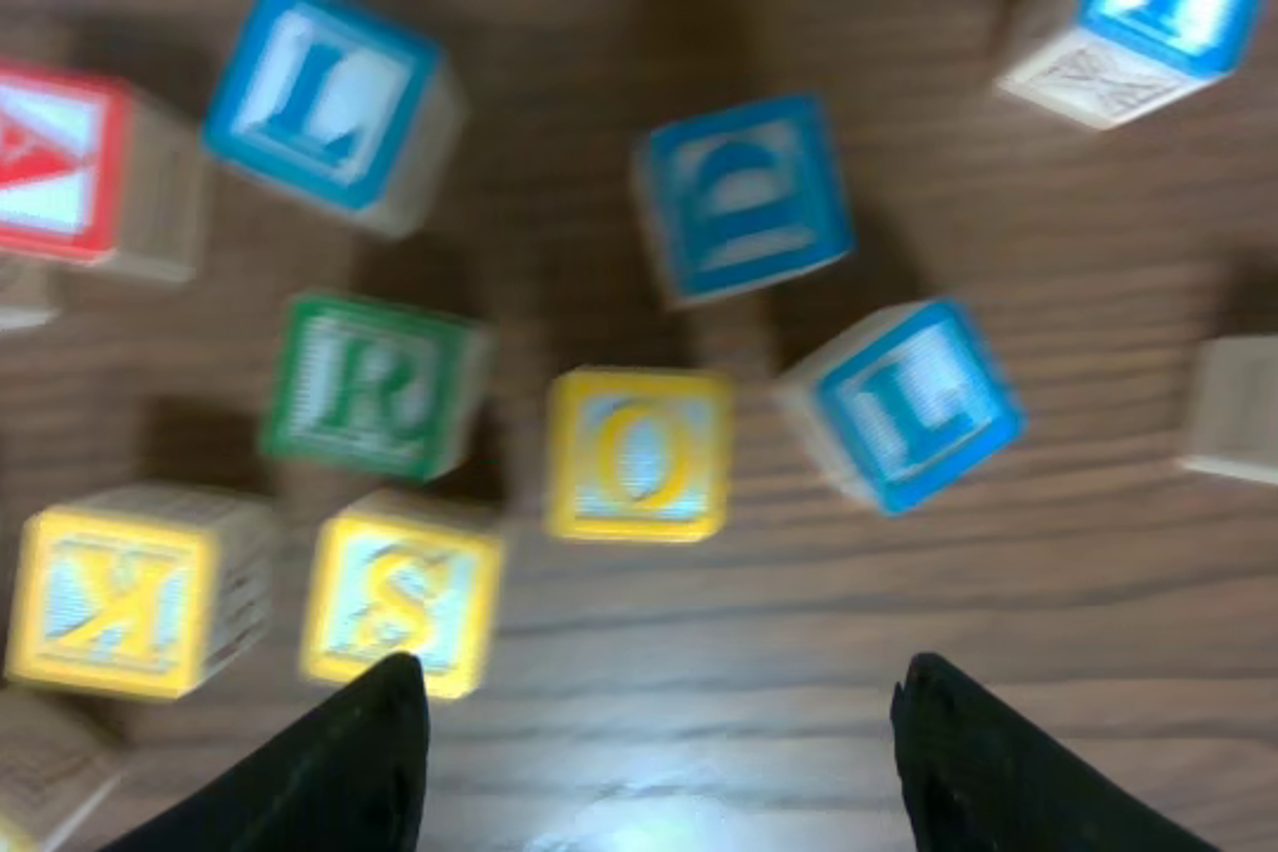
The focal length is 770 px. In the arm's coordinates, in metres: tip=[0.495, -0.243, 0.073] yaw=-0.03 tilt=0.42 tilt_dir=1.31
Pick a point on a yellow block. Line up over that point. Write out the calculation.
Yellow block: at (637, 417)
Where the gripper would land: (617, 564)
Error right in the image ≈ 0.002 m
Error up in the image ≈ 0.033 m
Image right, in the arm's axes = (cos(yaw), sin(yaw)) = (cos(-0.03), sin(-0.03)) = (1.000, -0.030)
Image up, in the arm's axes = (-sin(yaw), cos(yaw)) = (0.030, 1.000)
Move = error right × image right + error up × image up = 0.002 × (1.000, -0.030) + 0.033 × (0.030, 1.000) = (0.003, 0.033) m
Target = tip + move = (0.495, -0.243) + (0.003, 0.033) = (0.498, -0.210) m
Length of the move = √(0.003² + 0.033²) = 0.033 m
Lined up before moving (within 0.02 m)? 0.033 ≥ 0.02, so no
